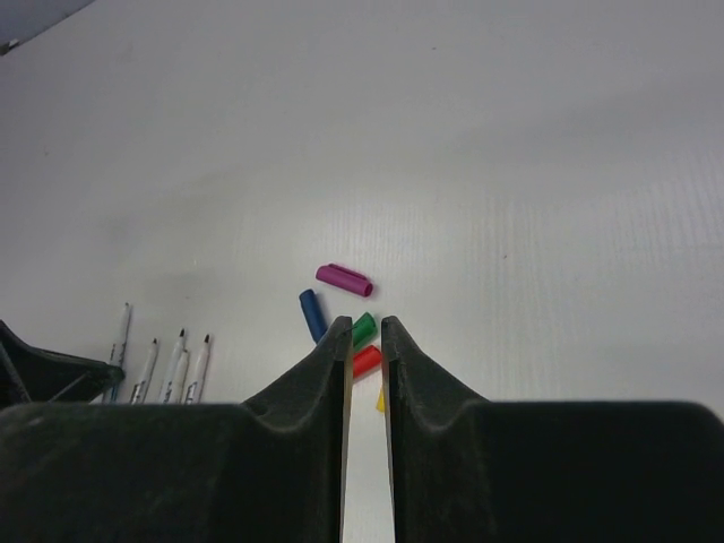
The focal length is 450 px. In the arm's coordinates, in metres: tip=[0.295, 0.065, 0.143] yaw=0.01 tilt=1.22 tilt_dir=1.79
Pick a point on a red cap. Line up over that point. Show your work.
Red cap: pixel (368, 359)
Where the gripper would land: (477, 356)
Gap right in the image ≈ -0.067 m
Gap up in the image ≈ 0.001 m
Image right, in the arm's axes = (cos(yaw), sin(yaw)) = (cos(0.01), sin(0.01)) = (1.000, 0.010)
Image up, in the arm's axes = (-sin(yaw), cos(yaw)) = (-0.010, 1.000)
Move = gap right · image right + gap up · image up = -0.067 · (1.000, 0.010) + 0.001 · (-0.010, 1.000) = (-0.067, 0.000) m
Target = tip + move = (0.295, 0.065) + (-0.067, 0.000) = (0.228, 0.065) m
Length of the move = √((-0.067)² + 0.000²) = 0.067 m
Lined up already (within 0.02 m)? 0.067 ≥ 0.02, so no
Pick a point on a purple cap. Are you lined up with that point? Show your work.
Purple cap: pixel (333, 274)
Where the gripper would land: (477, 356)
Gap right in the image ≈ -0.092 m
Gap up in the image ≈ 0.059 m
Image right, in the arm's axes = (cos(yaw), sin(yaw)) = (cos(0.01), sin(0.01)) = (1.000, 0.010)
Image up, in the arm's axes = (-sin(yaw), cos(yaw)) = (-0.010, 1.000)
Move = gap right · image right + gap up · image up = -0.092 · (1.000, 0.010) + 0.059 · (-0.010, 1.000) = (-0.093, 0.058) m
Target = tip + move = (0.295, 0.065) + (-0.093, 0.058) = (0.202, 0.123) m
Length of the move = √((-0.093)² + 0.058²) = 0.110 m
Lined up (within 0.02 m)? 0.110 ≥ 0.02, so no
